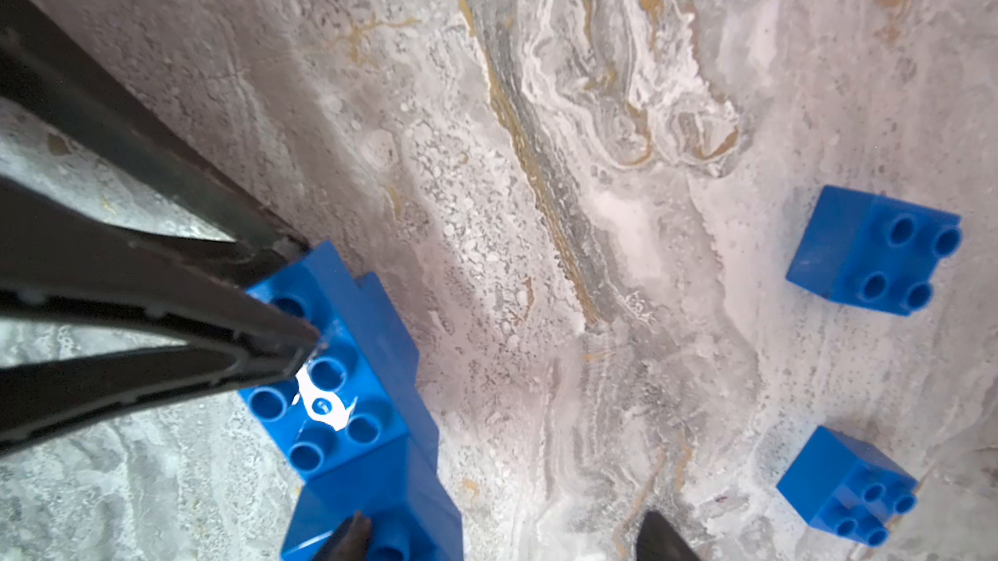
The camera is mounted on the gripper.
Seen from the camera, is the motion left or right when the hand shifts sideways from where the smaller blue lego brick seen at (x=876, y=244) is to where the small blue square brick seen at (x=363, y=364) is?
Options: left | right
left
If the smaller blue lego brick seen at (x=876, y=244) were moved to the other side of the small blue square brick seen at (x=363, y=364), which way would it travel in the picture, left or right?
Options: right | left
left
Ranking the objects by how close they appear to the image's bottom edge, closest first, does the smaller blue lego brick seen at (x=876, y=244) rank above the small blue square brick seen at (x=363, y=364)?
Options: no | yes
no
